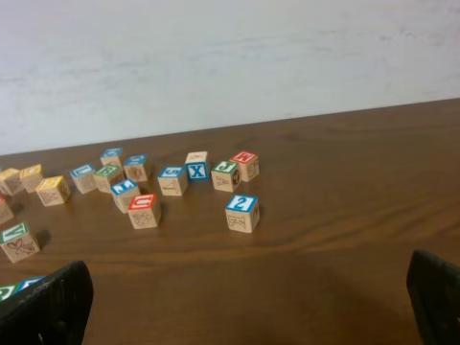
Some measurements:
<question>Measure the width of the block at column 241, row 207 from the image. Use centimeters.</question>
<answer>approximately 3.7 centimetres</answer>
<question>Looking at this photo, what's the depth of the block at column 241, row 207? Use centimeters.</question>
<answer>approximately 34.4 centimetres</answer>
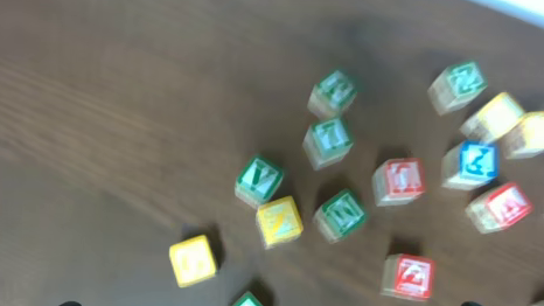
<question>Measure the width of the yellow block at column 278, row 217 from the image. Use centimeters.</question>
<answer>approximately 3.3 centimetres</answer>
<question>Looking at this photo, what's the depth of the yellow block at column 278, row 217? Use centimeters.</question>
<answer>approximately 30.8 centimetres</answer>
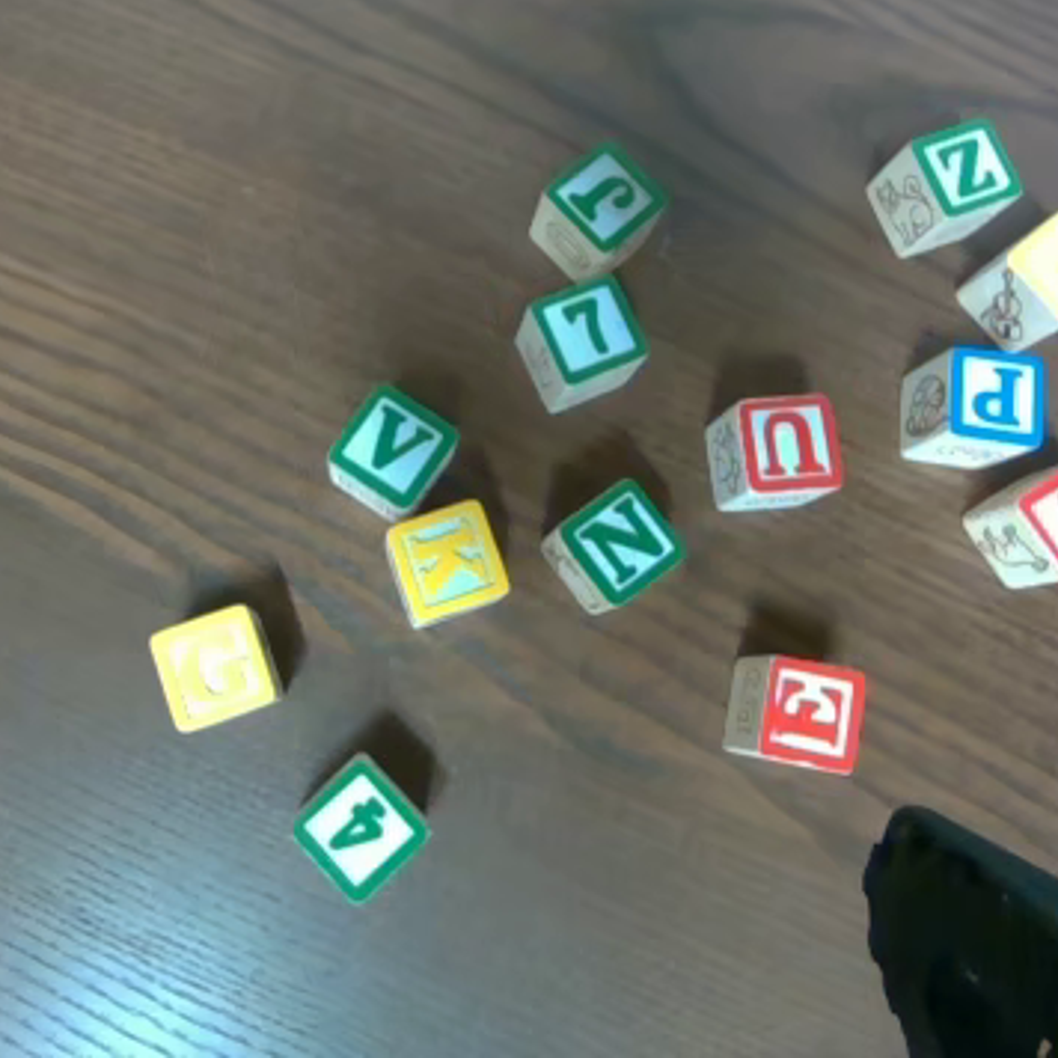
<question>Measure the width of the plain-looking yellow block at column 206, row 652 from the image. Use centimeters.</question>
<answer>approximately 3.2 centimetres</answer>
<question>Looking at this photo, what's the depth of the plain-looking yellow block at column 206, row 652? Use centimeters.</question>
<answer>approximately 28.2 centimetres</answer>
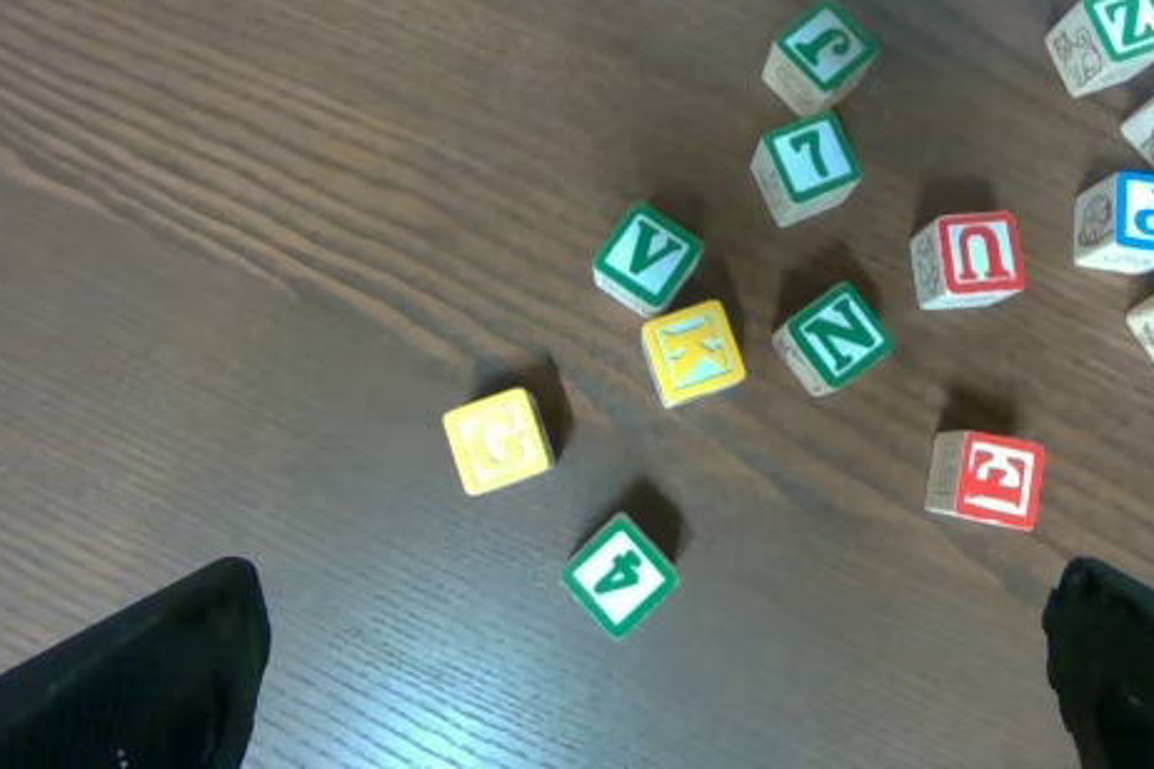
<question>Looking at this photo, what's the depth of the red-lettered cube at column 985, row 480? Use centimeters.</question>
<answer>approximately 28.3 centimetres</answer>
